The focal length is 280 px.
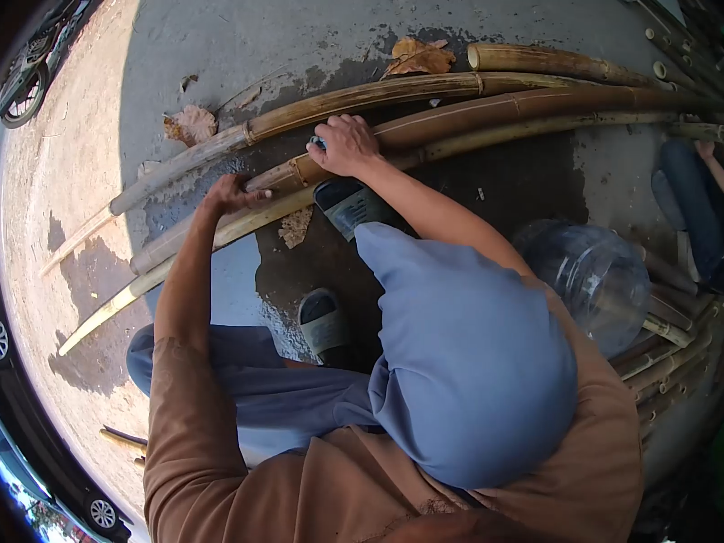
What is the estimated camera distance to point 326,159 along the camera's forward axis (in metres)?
0.462

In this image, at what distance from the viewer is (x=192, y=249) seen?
376 millimetres

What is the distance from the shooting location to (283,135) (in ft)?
1.982

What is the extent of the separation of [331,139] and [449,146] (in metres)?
0.264

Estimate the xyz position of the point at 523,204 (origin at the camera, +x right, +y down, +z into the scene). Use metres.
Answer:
(0.413, -0.177, 0.619)

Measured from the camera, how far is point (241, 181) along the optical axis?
524mm

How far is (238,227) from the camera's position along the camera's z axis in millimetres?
598

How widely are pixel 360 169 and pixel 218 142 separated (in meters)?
0.381

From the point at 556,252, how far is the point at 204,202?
2.159 ft

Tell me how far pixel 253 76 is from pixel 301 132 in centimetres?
24.8

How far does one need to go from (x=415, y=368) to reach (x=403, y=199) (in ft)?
1.037

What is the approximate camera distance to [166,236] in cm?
58.6

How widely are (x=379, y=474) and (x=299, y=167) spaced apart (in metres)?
0.514

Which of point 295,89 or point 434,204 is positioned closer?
point 434,204

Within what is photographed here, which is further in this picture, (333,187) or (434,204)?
(333,187)

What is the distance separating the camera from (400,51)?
0.533 m

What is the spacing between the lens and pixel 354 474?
19.9 cm

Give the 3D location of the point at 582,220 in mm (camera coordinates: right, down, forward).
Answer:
(655, -160, 632)

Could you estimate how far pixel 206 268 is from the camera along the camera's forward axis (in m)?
0.397

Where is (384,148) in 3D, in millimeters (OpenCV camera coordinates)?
(42, -240, 506)
